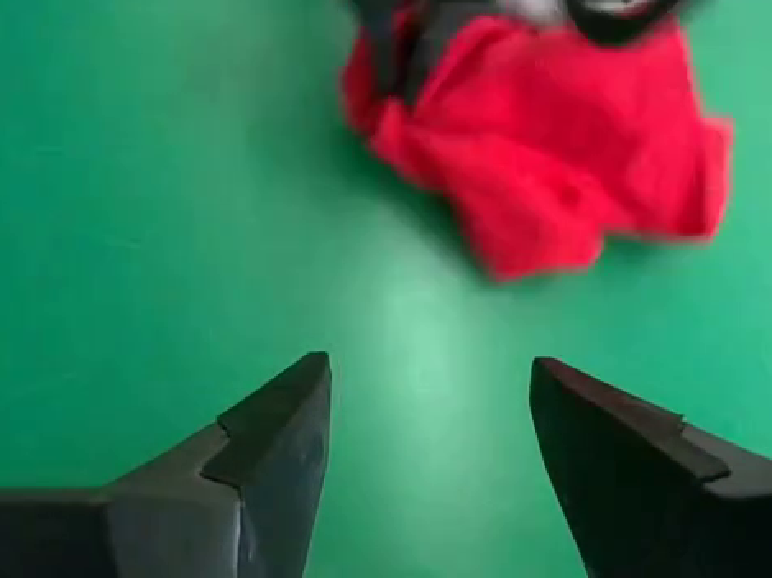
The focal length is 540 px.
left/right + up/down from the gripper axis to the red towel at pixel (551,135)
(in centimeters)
7.4 centimeters right, 3.2 centimeters up
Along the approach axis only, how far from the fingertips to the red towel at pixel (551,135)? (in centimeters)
18.6 centimeters
